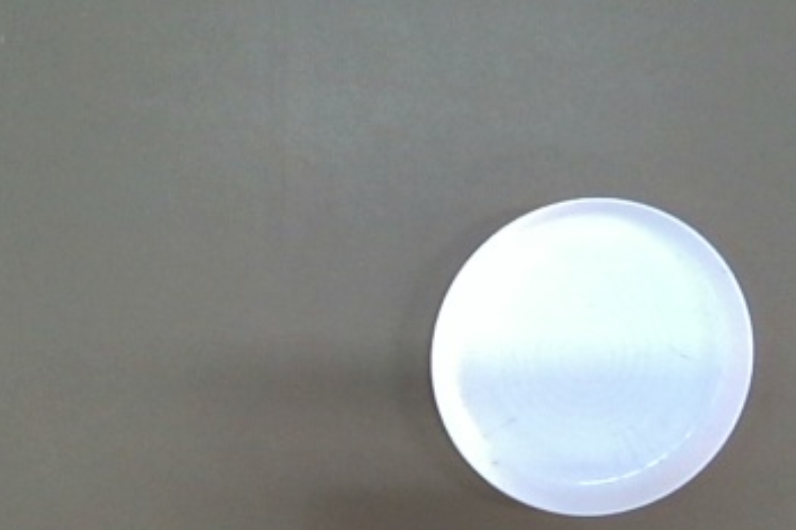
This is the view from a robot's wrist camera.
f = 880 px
Before I do anything, I need to know how wide the white plate located at 594,335 is. 183 millimeters
Find the distance between the white plate located at 594,335 and the camera. 512 millimeters
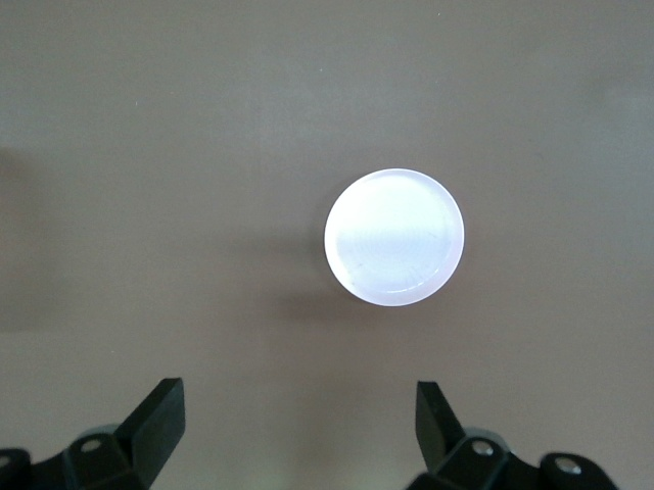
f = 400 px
Find the distance between the white plate located at 393,229 and the camera. 531 millimeters
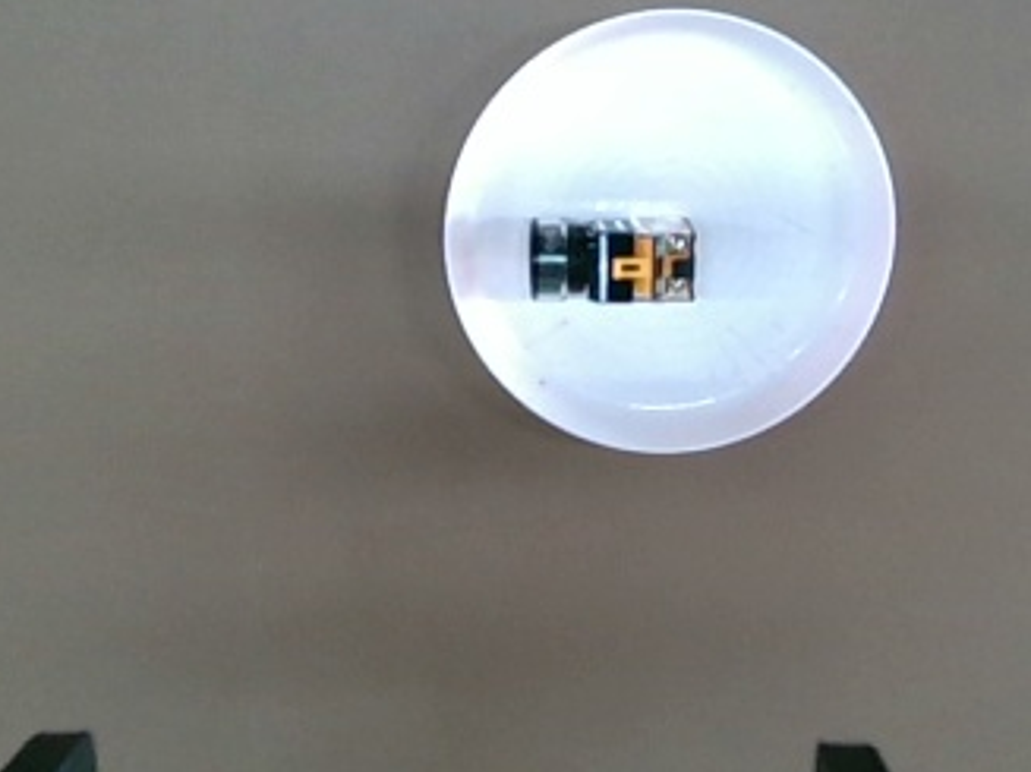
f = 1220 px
Find the distance between the white plate located at 698,118 and the camera. 496 millimeters
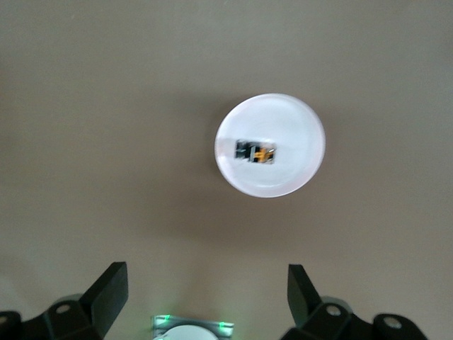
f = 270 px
Find the distance between the white plate located at 277,120 and the camera. 461 millimeters
